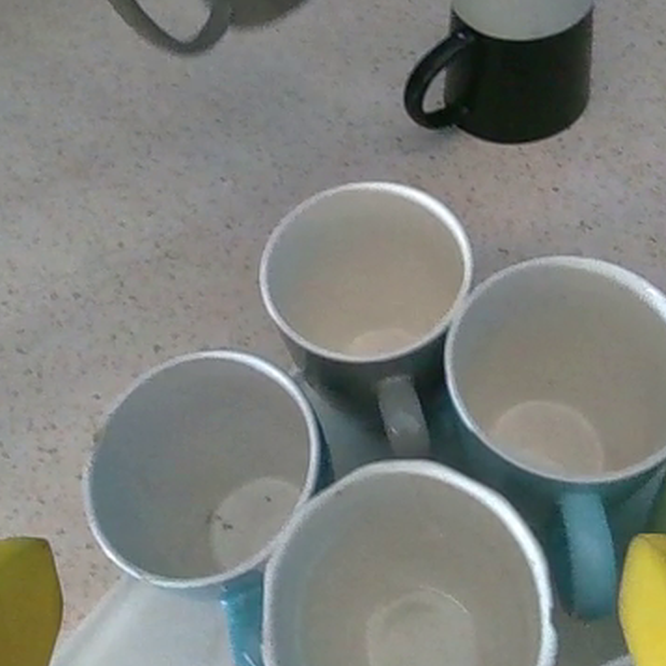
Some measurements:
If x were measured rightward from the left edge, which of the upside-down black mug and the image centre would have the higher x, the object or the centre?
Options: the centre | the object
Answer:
the object
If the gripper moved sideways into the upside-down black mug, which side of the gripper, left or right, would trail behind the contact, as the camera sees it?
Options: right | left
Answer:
left
